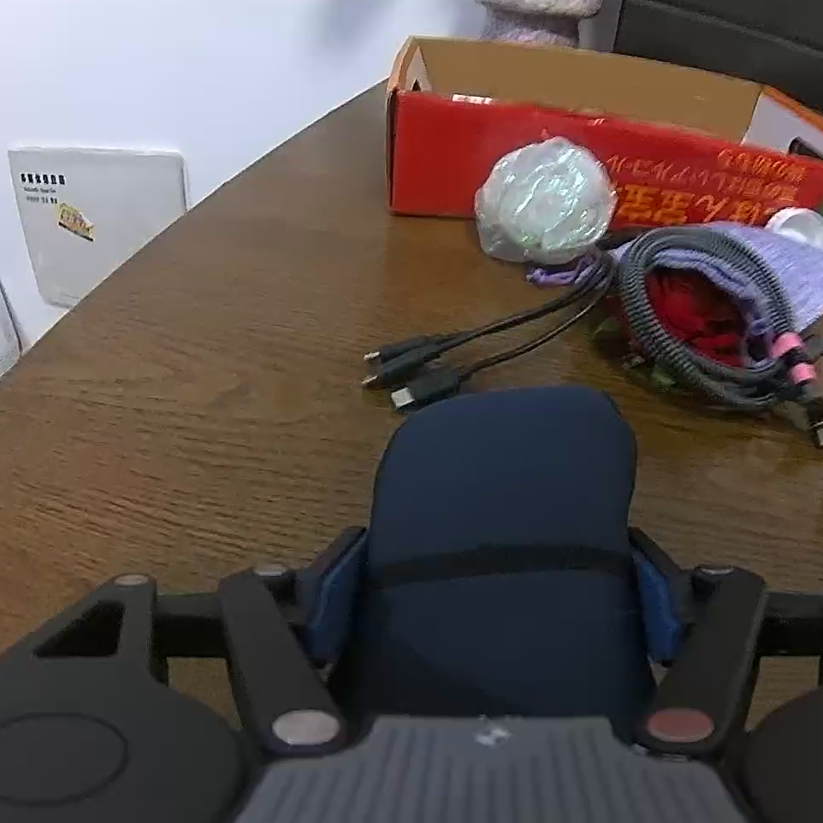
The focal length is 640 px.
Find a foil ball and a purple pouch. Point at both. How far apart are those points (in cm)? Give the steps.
Foil ball: pixel (545, 201), depth ≈ 27.9 cm
Purple pouch: pixel (789, 265), depth ≈ 28.2 cm
Offset in the image plane ≈ 12.2 cm
Depth offset = 28.2 - 27.9 = 0.3 cm
Distance = sqrt(offset in the image plane^2 + depth offset^2) = sqrt(12.2^2 + 0.3^2) = 12.2 cm
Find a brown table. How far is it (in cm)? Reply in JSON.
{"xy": [164, 411], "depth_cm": 20.6}
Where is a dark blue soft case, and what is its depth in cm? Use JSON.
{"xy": [502, 488], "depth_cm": 12.5}
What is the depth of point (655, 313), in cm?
23.7
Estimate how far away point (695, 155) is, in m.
0.33
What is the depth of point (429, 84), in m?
0.50
